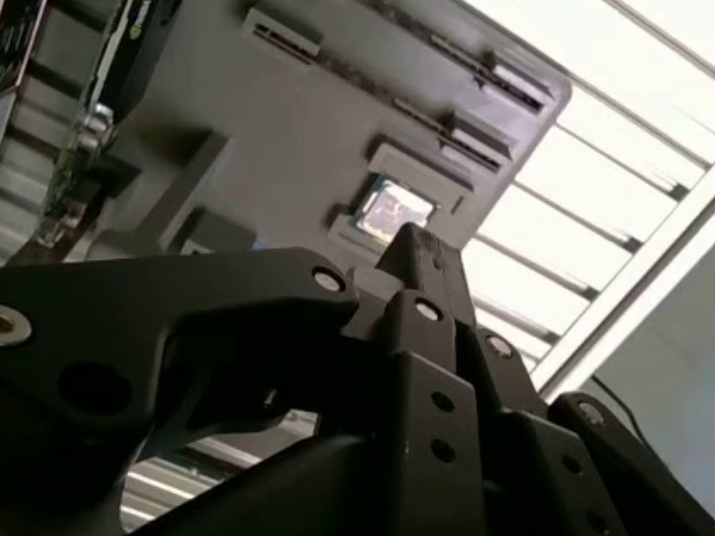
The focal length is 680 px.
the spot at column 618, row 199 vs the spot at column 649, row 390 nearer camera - The spot at column 618, row 199.
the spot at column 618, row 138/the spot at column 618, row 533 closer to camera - The spot at column 618, row 533.
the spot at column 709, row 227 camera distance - 37.8 cm.
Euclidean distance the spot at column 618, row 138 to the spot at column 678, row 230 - 7.2 cm.
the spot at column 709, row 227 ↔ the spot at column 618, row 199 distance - 5.8 cm.
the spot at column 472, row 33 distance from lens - 32.7 cm.
